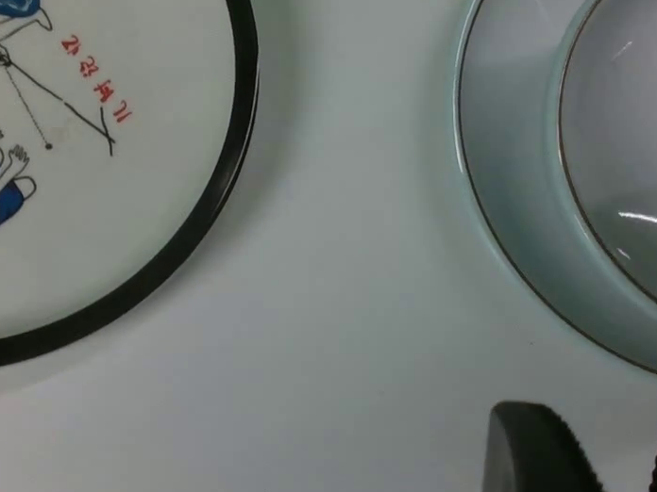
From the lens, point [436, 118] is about 0.296 metres away.
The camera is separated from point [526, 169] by 0.283 metres.
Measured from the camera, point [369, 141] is 0.291 metres away.
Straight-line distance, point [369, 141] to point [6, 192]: 0.120 metres.
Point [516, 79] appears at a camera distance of 0.290 metres.
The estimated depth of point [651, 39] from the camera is 0.287 metres.
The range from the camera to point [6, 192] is 0.267 metres.
